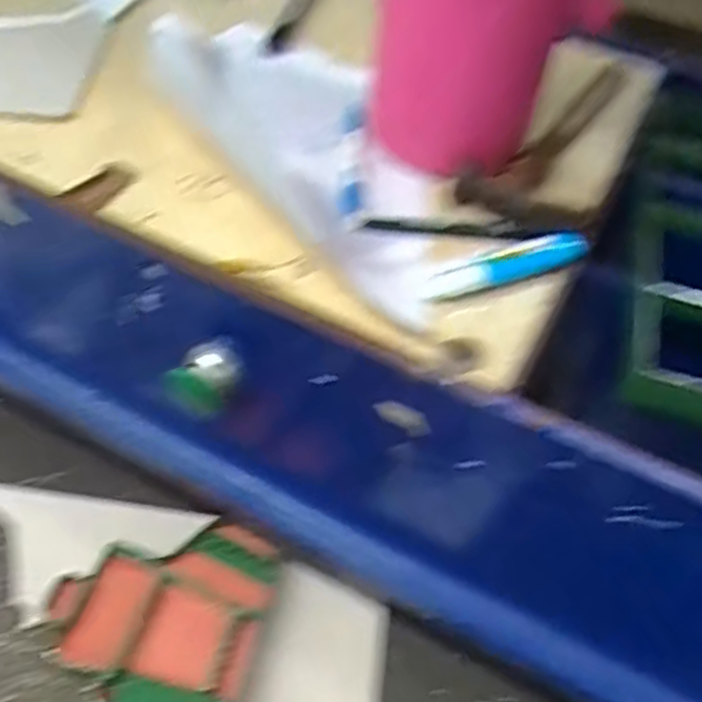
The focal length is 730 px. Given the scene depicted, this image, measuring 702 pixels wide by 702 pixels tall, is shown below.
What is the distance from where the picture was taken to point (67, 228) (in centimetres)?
48.3

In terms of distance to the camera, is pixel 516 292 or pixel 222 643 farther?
pixel 222 643

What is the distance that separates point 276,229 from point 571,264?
187 mm

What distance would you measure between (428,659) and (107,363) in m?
0.350

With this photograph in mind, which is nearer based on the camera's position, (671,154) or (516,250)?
(516,250)

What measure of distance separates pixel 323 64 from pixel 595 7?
0.260m

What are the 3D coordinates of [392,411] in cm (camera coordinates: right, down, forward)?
(2.3, 3.4, 40.8)

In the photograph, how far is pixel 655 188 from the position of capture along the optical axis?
49.5 cm

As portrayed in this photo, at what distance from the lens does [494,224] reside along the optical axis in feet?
1.512

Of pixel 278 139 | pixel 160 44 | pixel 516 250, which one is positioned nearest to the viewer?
pixel 160 44

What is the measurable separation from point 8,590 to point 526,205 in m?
0.525

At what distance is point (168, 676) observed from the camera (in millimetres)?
558

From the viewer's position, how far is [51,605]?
23.32 inches

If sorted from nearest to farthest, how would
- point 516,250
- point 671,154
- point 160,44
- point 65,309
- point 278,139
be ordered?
point 160,44 < point 516,250 < point 671,154 < point 65,309 < point 278,139

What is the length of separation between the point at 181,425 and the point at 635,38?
1066mm

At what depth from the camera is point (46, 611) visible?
1.949ft

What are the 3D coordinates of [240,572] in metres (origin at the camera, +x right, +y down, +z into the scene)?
(-0.092, 0.186, 0.614)

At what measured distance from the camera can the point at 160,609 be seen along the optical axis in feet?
1.922

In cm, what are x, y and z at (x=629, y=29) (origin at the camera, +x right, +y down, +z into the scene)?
(45.3, -52.3, 119.0)

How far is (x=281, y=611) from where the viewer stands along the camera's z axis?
592 millimetres

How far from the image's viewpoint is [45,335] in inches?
24.12

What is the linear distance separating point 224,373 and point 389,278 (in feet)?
0.397
